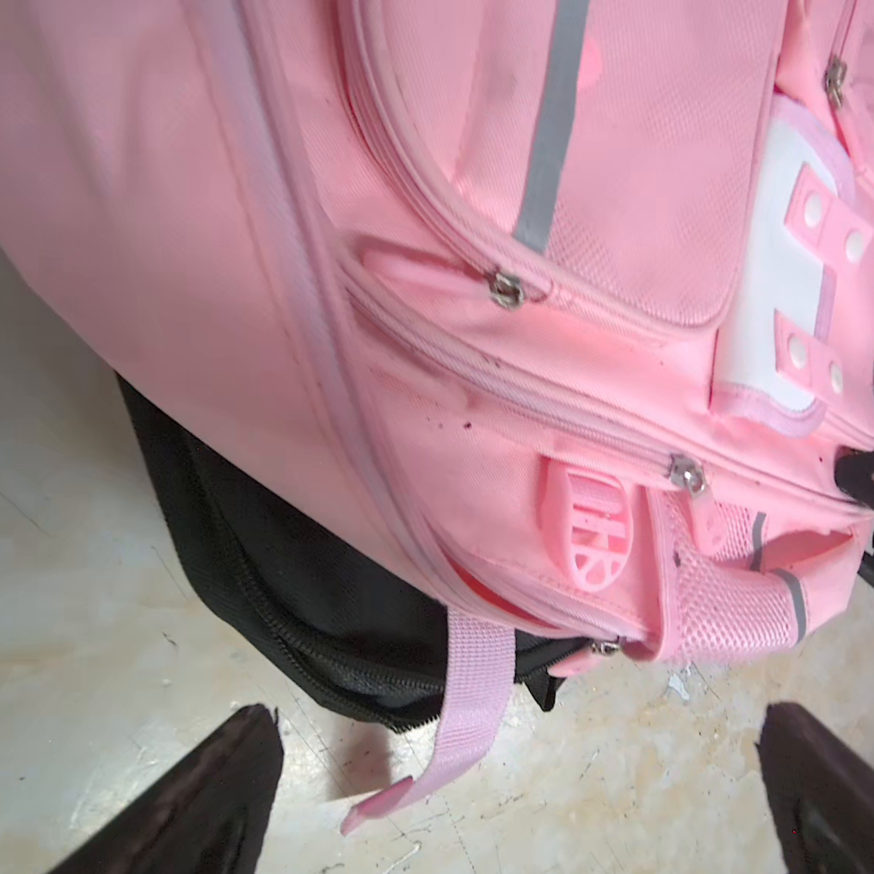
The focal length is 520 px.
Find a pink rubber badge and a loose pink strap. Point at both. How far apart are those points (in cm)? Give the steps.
Pink rubber badge: at (592, 534), depth: about 15.5 cm
Loose pink strap: at (473, 697), depth: about 15.5 cm
Difference across the image: about 5.8 cm
Depth difference = 15.5 - 15.5 = 0.0 cm
Straight-line distance = sqrt(difference across the image^2 + depth difference^2) = sqrt(5.8^2 + 0.0^2) = 5.8 cm
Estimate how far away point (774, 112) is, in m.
0.210
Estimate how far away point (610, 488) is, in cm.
16.2
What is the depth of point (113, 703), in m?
0.167
